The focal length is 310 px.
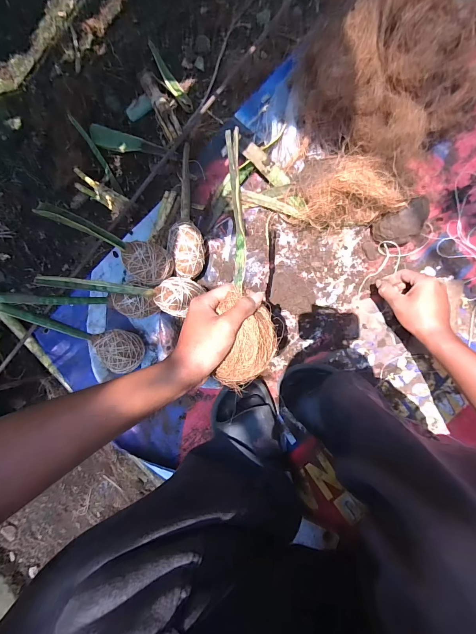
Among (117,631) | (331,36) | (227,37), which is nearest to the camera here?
(117,631)

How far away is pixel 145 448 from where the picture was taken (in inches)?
23.23

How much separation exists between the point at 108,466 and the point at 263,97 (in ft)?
2.53

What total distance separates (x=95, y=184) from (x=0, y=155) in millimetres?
250

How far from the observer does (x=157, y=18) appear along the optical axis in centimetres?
61.1

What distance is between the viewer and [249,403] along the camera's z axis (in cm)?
53.2

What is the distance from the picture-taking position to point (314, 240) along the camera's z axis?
0.56 meters

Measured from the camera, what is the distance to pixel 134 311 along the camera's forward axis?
531 millimetres

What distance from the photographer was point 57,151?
2.084 ft

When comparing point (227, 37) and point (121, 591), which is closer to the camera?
point (121, 591)

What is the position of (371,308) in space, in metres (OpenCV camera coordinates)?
(0.233, -0.015, 0.538)

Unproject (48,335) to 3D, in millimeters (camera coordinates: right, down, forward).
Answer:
(-397, 39, 634)

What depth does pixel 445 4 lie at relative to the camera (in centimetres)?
39.9

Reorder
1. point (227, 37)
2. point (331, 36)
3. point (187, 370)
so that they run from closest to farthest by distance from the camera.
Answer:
point (187, 370) < point (331, 36) < point (227, 37)

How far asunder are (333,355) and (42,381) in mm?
583

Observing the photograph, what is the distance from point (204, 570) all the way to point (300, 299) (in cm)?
36.7

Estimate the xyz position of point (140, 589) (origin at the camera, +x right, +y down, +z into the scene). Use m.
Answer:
(-0.072, 0.200, 0.226)

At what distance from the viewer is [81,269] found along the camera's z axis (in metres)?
0.63

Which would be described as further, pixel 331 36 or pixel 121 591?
pixel 331 36

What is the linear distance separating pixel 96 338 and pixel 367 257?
503 millimetres

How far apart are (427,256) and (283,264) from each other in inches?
9.69

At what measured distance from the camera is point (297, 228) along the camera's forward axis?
0.56m

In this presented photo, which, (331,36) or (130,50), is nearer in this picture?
(331,36)
